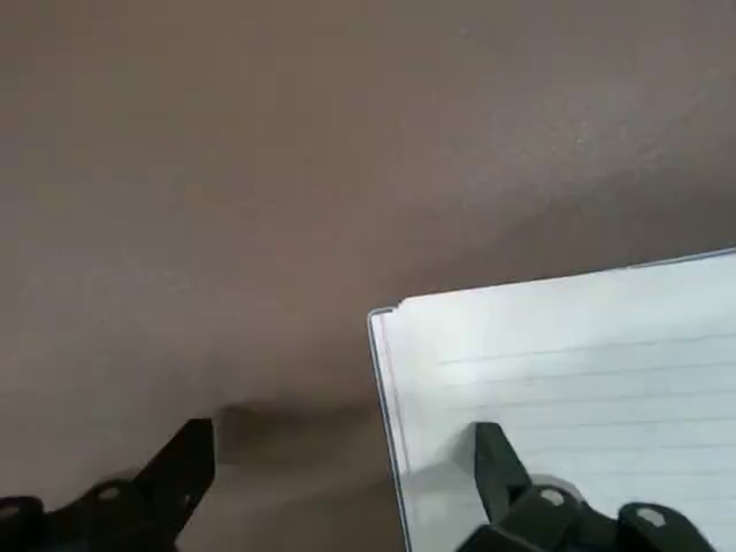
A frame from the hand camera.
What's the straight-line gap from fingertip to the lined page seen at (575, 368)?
78 millimeters
